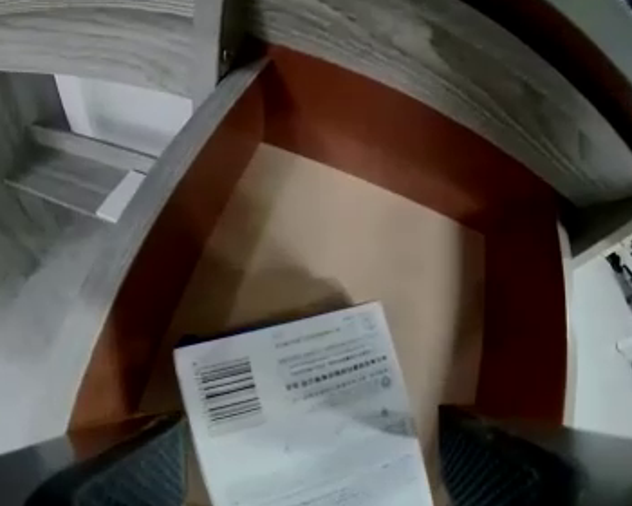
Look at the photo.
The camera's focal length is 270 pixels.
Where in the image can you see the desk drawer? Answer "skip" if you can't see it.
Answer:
(528, 306)
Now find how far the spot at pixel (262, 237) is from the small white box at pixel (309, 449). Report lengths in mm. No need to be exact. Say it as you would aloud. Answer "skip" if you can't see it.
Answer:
One hundred four millimetres.
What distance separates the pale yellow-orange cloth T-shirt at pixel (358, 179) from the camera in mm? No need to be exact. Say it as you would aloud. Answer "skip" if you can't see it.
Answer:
skip
